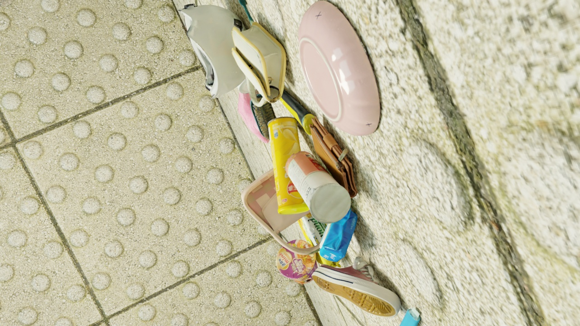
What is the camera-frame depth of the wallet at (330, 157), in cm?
75.1
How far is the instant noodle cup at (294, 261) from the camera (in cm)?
116.7
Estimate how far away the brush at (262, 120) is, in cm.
121.4
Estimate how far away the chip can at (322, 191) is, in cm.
78.2
